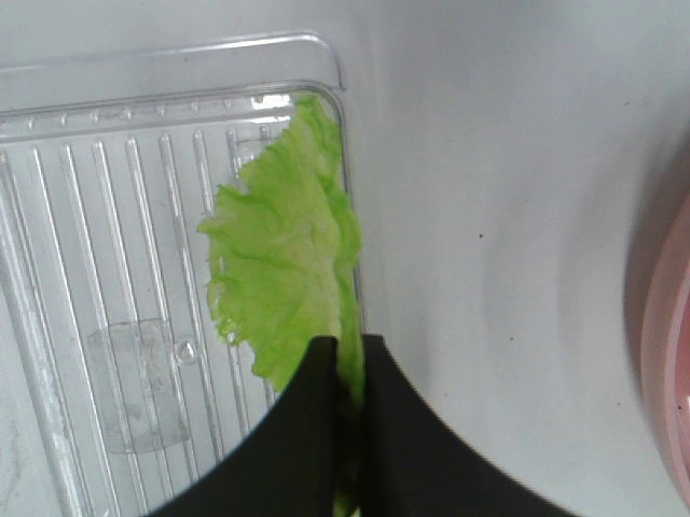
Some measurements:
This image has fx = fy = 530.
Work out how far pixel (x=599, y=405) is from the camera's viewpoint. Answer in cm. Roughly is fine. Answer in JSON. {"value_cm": 20}
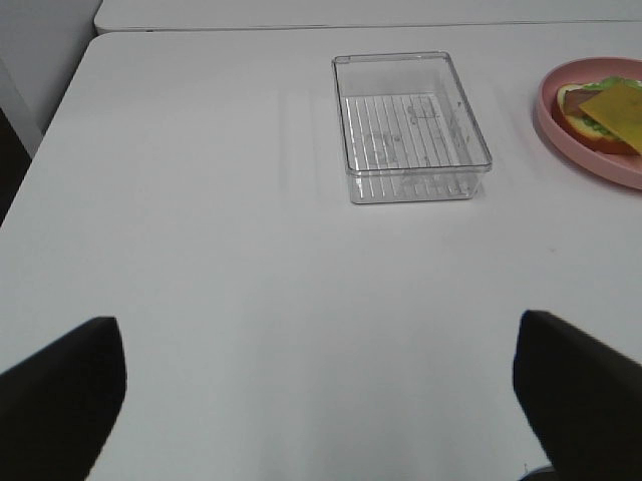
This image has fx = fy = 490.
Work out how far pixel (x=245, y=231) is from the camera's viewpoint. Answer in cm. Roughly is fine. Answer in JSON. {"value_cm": 46}
